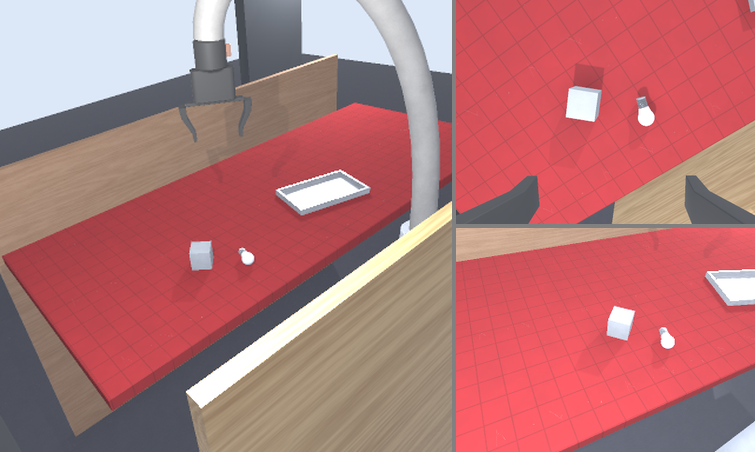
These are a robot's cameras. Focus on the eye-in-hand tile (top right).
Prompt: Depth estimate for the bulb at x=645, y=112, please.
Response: ~40.6 cm.

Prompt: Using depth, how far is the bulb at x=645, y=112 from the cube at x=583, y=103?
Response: ~10.0 cm.

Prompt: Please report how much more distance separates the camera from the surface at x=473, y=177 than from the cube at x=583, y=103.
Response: ~9.8 cm.

